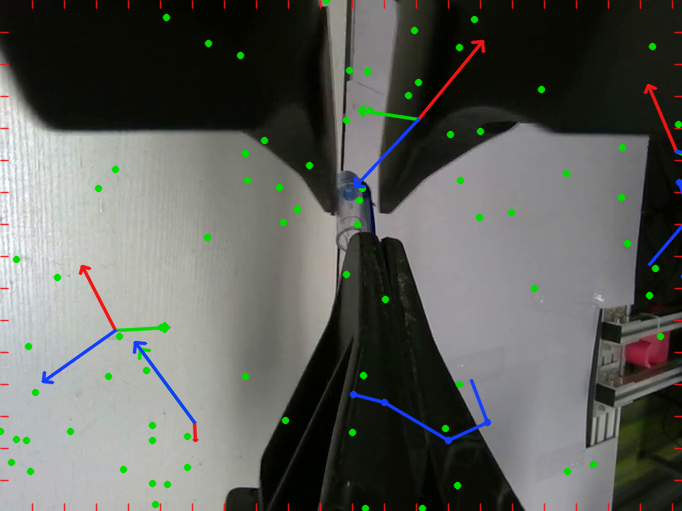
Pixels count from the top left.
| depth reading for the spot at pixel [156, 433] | 352 mm |
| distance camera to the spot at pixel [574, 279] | 643 mm |
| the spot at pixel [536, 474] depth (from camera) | 642 mm |
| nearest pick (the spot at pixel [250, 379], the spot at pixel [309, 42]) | The spot at pixel [309, 42] |
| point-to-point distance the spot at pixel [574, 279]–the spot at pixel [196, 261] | 566 mm |
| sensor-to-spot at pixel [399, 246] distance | 126 mm |
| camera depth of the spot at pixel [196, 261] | 355 mm |
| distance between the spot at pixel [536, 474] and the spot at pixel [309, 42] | 763 mm |
